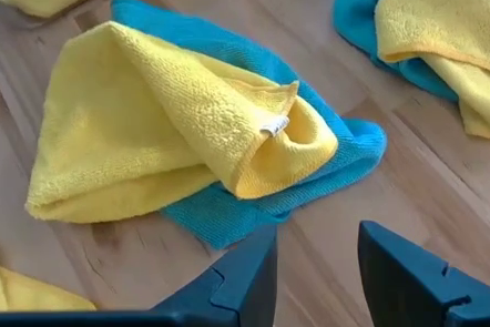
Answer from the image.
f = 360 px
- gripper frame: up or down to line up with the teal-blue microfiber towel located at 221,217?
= down
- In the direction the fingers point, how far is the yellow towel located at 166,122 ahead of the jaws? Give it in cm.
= 14.1
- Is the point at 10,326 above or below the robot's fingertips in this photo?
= Below.
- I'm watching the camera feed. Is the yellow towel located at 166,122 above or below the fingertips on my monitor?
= Above.
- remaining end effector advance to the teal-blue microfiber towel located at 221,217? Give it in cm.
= 13.6
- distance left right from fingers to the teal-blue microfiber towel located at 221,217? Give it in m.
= 0.059 to the left
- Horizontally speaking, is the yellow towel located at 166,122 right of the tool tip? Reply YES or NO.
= NO.
